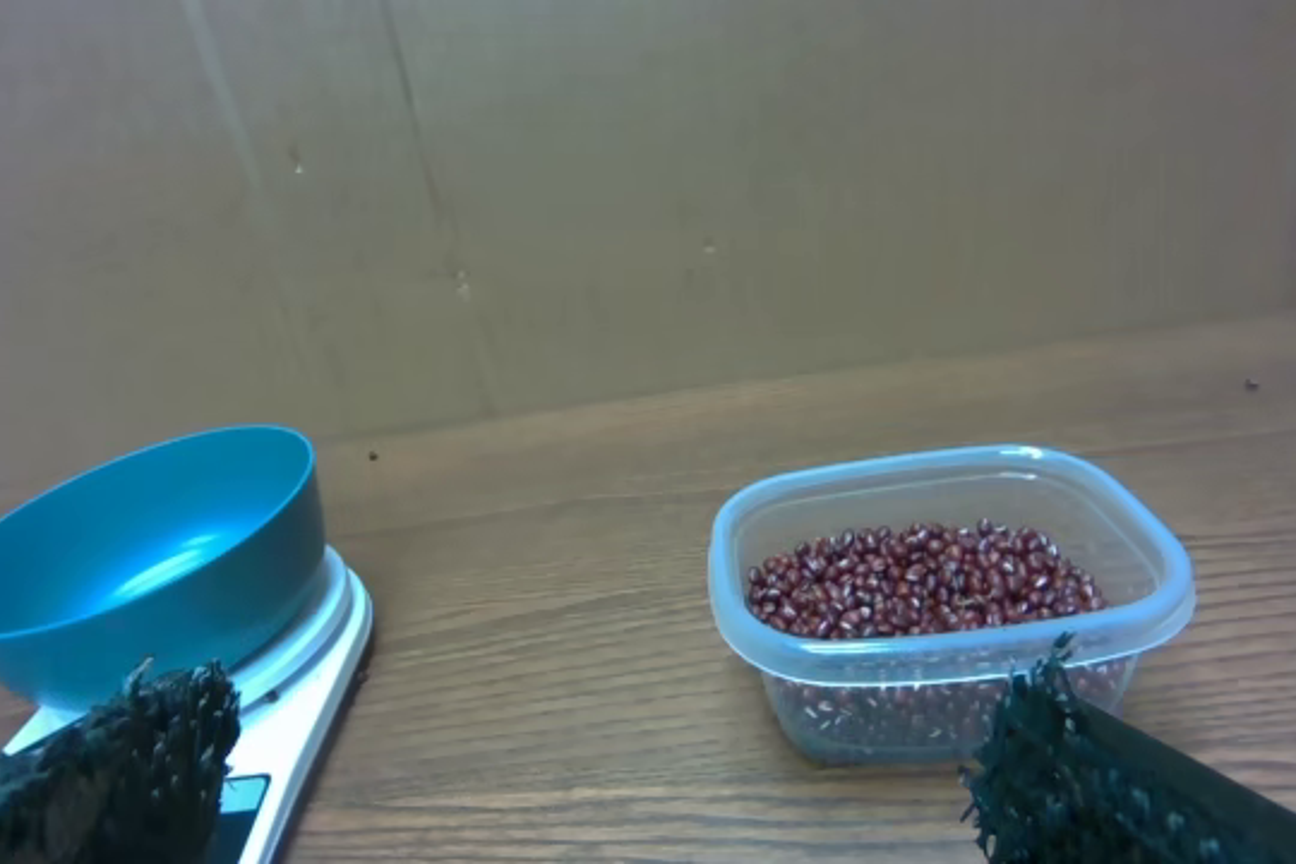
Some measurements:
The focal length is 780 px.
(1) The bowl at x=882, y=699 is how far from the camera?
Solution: 25.4 centimetres
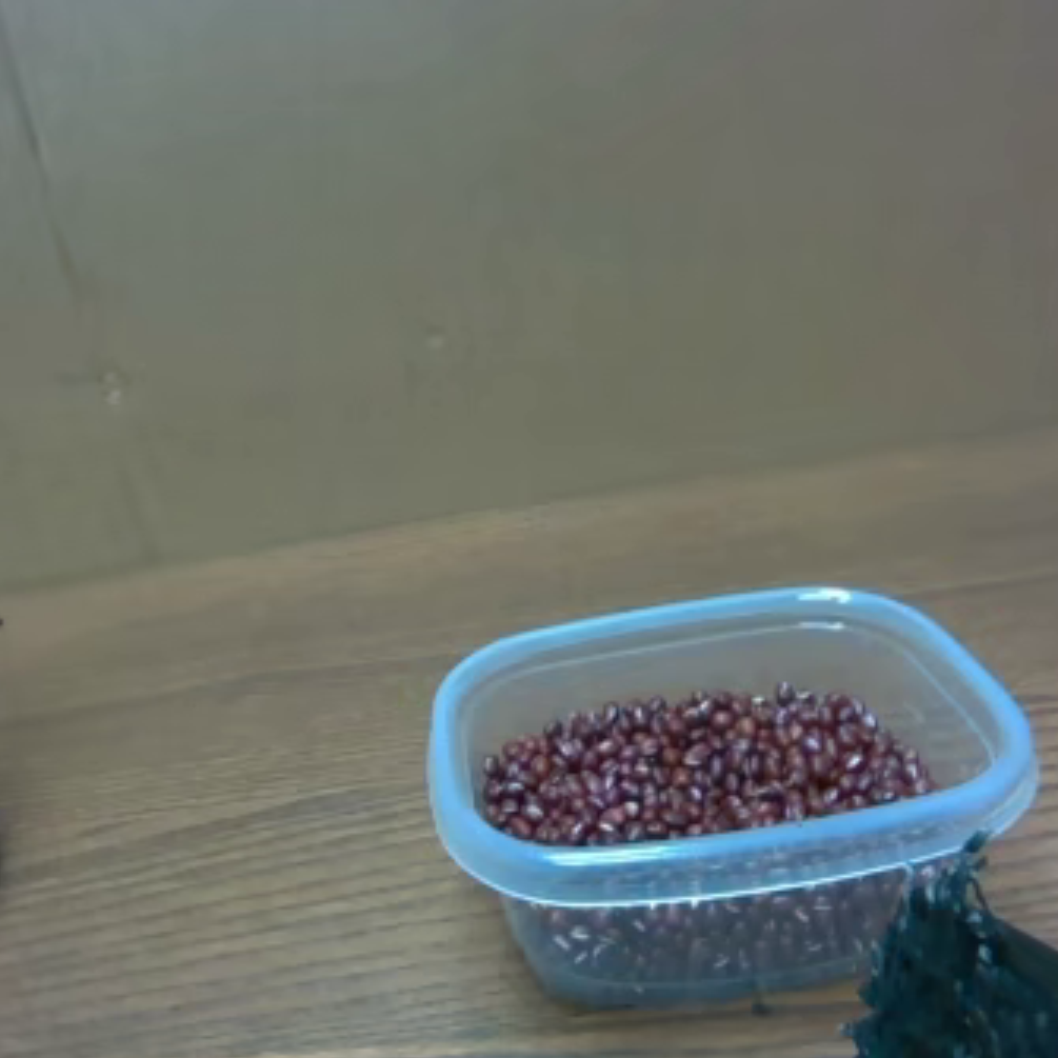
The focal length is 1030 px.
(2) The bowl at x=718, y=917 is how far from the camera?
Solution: 26.2 centimetres
